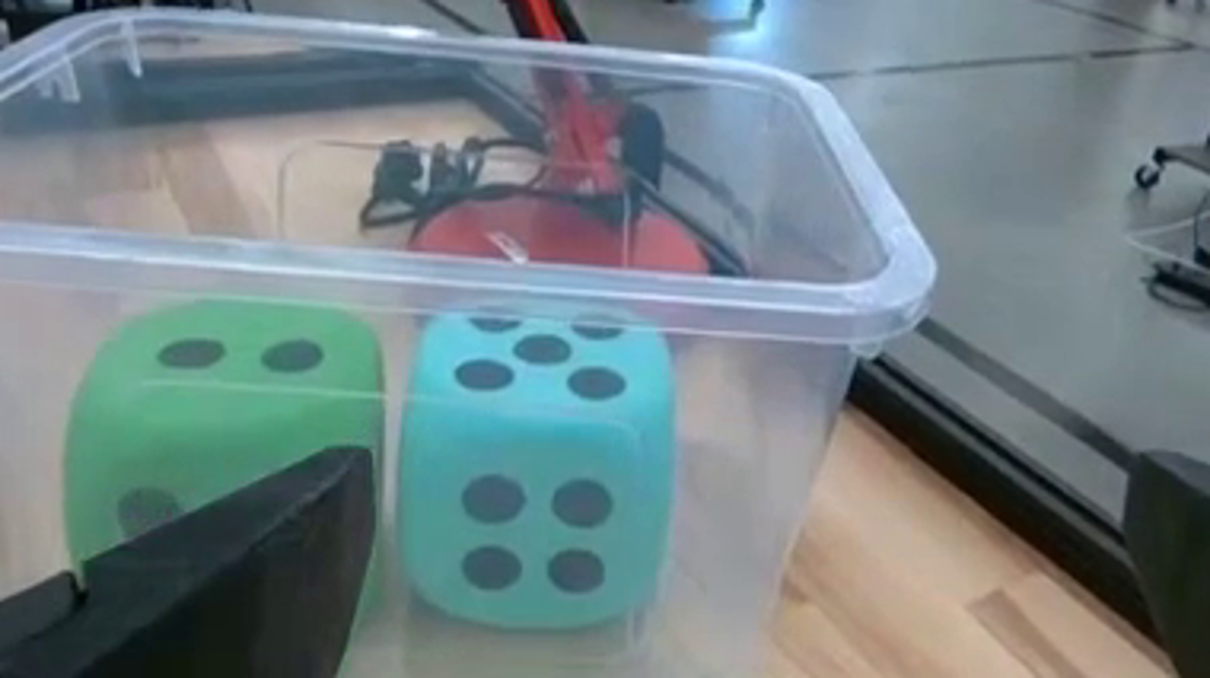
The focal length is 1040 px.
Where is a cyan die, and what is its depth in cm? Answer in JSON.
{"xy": [539, 421], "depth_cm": 24.1}
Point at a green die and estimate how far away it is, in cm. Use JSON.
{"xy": [227, 386], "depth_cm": 23.3}
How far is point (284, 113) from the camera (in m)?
0.371
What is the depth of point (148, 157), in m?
0.370
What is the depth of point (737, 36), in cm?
435.9
